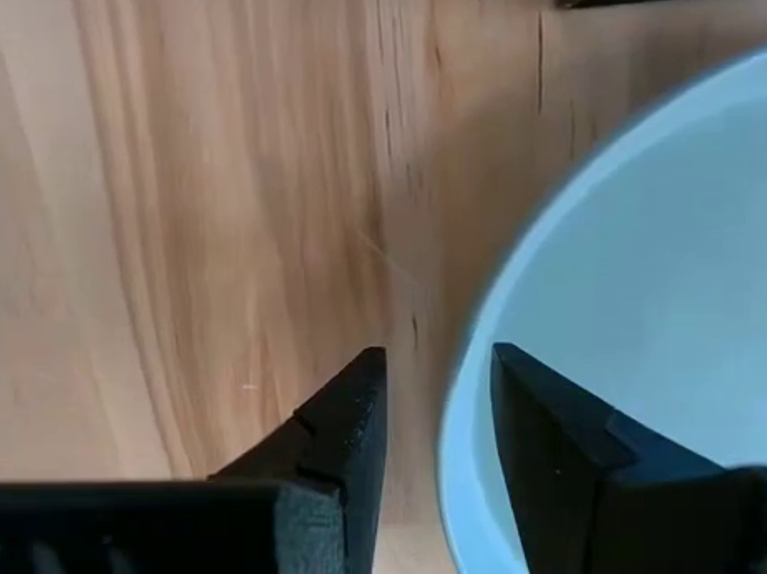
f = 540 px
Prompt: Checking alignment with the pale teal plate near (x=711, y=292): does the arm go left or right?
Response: Right.

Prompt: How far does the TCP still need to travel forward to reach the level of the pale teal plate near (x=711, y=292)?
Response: 2.2 cm.

